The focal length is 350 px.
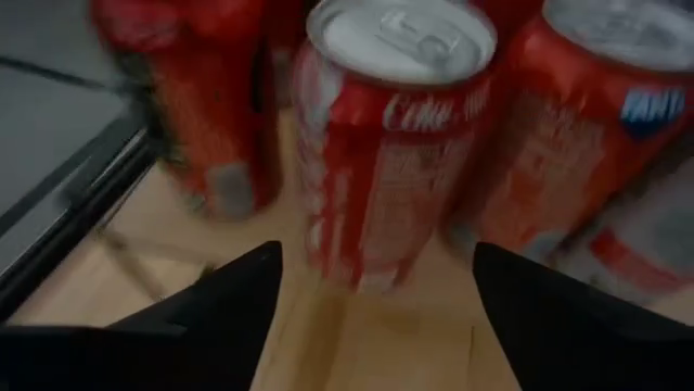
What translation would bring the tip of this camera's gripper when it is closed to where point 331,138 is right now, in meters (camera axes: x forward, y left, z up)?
(0.013, 0.016, 0.040)

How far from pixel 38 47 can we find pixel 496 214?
262.5 cm

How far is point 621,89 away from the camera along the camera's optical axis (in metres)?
0.11

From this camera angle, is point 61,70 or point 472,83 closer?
point 472,83

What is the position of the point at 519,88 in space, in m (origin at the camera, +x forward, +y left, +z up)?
(0.121, -0.059, 0.038)

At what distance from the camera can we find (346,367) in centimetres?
28.9

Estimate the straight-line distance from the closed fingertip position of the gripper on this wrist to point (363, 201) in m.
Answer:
0.04

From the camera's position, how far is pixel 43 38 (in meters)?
1.96

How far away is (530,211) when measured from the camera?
0.15 m

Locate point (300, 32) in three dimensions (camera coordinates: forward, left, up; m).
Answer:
(0.222, 0.031, 0.106)

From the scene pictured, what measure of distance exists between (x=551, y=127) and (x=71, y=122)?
6.617ft

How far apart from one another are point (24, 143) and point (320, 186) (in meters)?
1.95

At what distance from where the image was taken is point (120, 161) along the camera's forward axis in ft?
1.27

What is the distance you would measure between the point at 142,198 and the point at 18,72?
6.921 ft

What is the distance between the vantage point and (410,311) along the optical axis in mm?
321

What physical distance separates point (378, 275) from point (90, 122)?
1898 mm

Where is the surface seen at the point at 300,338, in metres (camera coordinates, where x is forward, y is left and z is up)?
(0.302, 0.042, -0.120)

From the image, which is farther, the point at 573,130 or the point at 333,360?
the point at 333,360

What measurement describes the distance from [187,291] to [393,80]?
0.08 metres

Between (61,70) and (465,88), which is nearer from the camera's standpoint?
(465,88)

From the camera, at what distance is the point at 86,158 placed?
4.823ft

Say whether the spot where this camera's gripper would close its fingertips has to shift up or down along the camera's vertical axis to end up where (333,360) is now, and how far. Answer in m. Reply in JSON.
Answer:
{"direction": "down", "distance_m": 0.115}

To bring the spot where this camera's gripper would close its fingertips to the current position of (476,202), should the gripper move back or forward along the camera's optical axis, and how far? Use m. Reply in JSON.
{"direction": "forward", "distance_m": 0.052}

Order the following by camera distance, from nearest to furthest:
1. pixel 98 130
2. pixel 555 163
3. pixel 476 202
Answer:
pixel 555 163, pixel 476 202, pixel 98 130

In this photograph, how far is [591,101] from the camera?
0.11 m

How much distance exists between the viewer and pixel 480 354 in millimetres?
301

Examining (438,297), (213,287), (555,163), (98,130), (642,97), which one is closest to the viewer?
(213,287)
